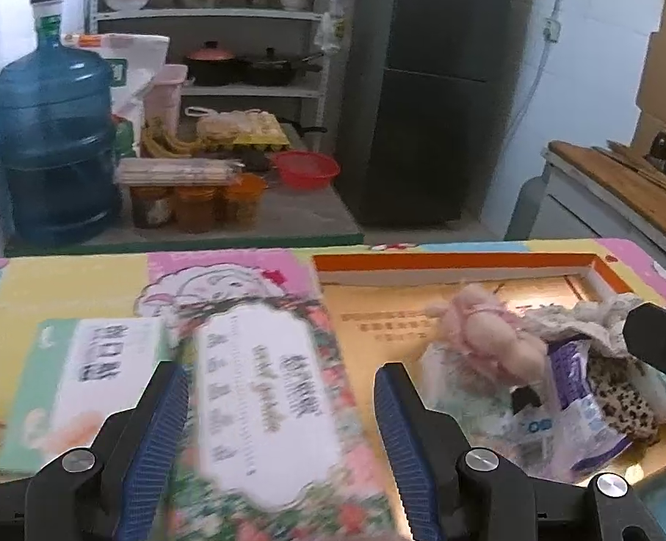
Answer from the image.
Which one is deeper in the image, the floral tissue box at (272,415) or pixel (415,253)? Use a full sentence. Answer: When pixel (415,253) and the floral tissue box at (272,415) are compared by camera distance, the farther is pixel (415,253).
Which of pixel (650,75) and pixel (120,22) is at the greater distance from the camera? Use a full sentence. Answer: Of the two, pixel (650,75) and pixel (120,22), the farther is pixel (120,22).
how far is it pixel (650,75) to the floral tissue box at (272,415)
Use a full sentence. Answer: The estimated distance from the floral tissue box at (272,415) to pixel (650,75) is 173.8cm.
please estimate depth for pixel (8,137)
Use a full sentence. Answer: The distance from the camera to pixel (8,137) comes out to 69.9cm.
